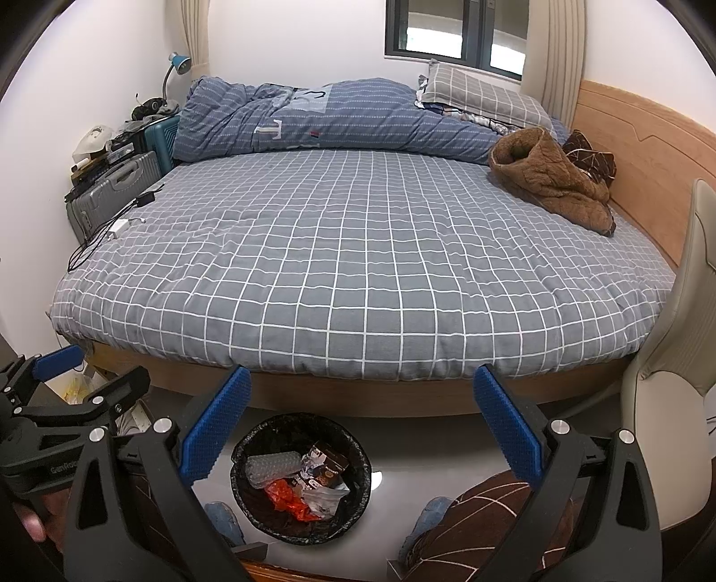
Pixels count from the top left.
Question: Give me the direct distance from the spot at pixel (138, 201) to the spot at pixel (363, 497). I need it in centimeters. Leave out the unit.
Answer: 103.9

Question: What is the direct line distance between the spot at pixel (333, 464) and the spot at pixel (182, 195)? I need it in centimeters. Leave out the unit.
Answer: 88.0

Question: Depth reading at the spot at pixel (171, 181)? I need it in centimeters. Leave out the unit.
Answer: 83.6

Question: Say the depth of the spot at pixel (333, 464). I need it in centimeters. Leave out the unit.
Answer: 51.4

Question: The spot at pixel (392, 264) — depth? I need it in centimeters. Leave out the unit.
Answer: 46.0

